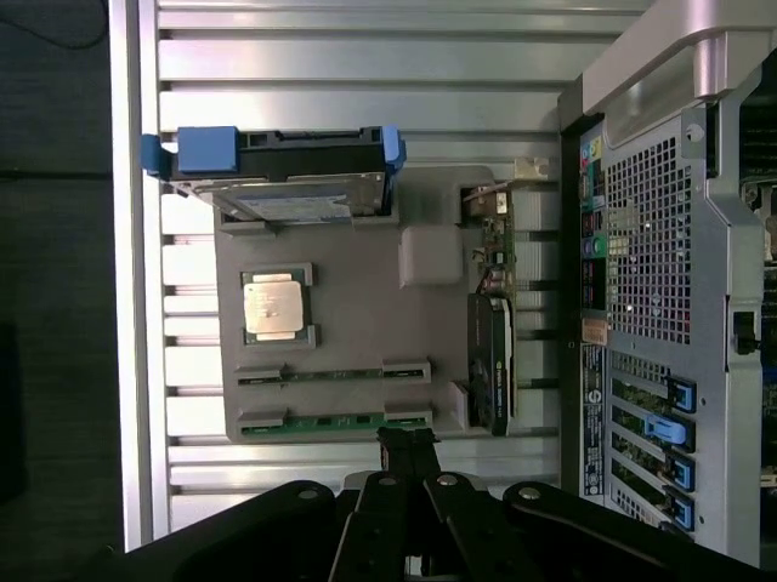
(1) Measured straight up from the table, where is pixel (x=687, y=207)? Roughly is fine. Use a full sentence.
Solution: Relative to the table, the height of pixel (x=687, y=207) is 14 cm.
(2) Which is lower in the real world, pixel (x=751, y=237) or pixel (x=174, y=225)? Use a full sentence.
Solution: Of pixel (x=751, y=237) and pixel (x=174, y=225), pixel (x=174, y=225) is lower.
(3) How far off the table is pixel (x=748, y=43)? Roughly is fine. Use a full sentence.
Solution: Measured up from the table, pixel (x=748, y=43) is at 17 cm.
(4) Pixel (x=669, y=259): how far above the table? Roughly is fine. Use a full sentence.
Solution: Pixel (x=669, y=259) is 12 cm above the table.
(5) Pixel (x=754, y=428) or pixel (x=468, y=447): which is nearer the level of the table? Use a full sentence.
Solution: Of pixel (x=754, y=428) and pixel (x=468, y=447), pixel (x=468, y=447) is lower.
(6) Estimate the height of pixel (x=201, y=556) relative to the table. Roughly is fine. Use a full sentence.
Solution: Measured up from the table, pixel (x=201, y=556) is at 30 cm.
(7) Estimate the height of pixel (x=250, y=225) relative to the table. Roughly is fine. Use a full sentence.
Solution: Pixel (x=250, y=225) is 5 cm above the table.
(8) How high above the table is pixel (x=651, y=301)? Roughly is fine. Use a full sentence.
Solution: Pixel (x=651, y=301) is 11 cm above the table.
